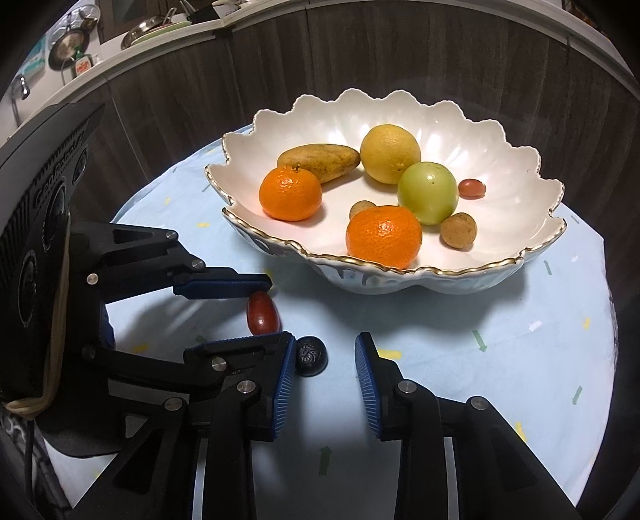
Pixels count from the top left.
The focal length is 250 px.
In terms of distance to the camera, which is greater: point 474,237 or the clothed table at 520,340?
Point 474,237.
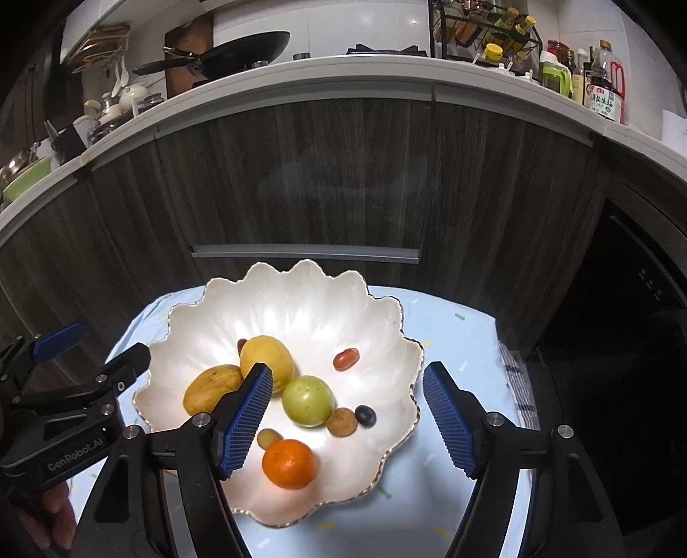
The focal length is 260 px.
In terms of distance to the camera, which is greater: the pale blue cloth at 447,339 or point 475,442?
The pale blue cloth at 447,339.
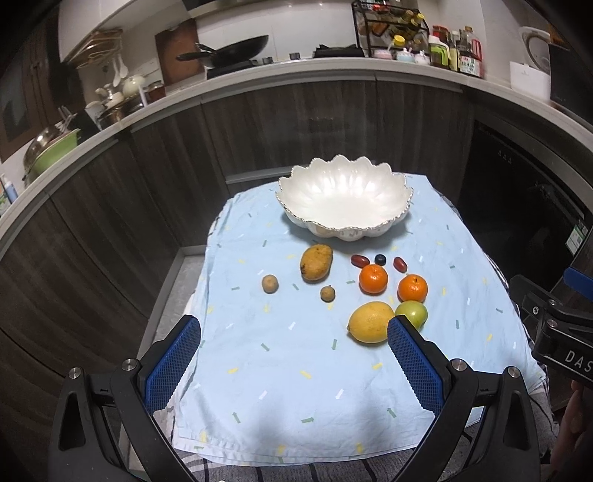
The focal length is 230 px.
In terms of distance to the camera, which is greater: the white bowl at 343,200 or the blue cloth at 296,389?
The white bowl.
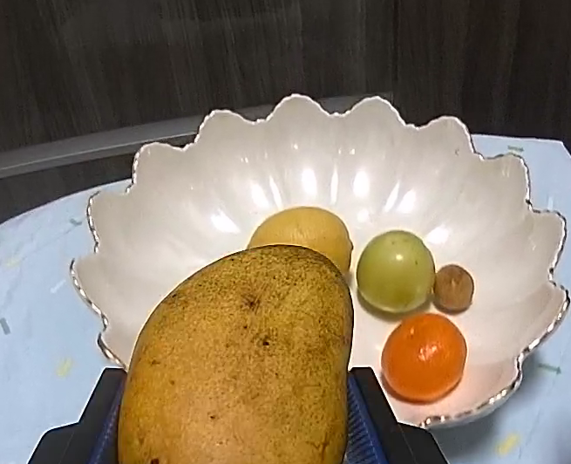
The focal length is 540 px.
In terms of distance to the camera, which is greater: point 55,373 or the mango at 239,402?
Point 55,373.
